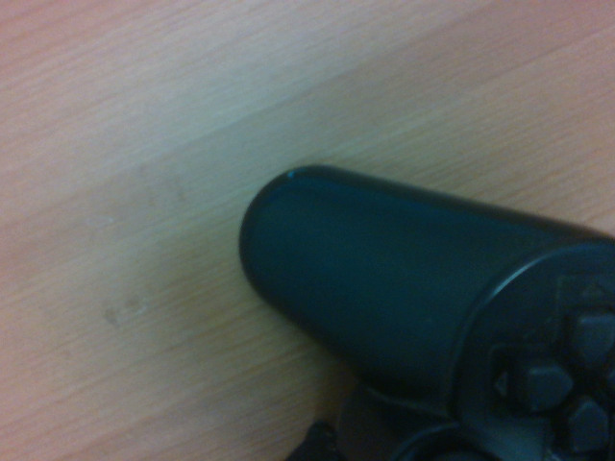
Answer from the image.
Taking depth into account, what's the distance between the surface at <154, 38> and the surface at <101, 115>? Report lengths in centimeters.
1.9 cm.

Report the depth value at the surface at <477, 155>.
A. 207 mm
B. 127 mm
B. 127 mm

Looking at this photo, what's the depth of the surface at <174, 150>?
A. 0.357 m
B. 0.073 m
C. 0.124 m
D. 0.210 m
C. 0.124 m

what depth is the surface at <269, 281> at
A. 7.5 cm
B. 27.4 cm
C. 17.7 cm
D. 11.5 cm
D. 11.5 cm

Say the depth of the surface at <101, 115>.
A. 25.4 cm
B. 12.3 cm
B. 12.3 cm

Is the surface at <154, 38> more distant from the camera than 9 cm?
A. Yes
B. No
A. Yes

